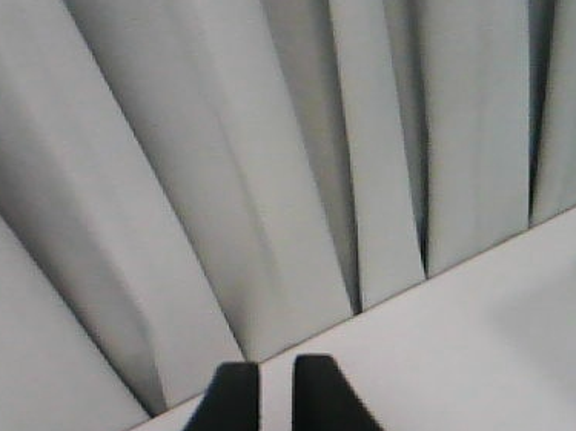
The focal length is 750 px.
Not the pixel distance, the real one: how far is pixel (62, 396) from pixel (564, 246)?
It's about 49.9cm.
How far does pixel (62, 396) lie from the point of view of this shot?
Somewhere near 63.9cm.
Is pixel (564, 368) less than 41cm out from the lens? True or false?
False
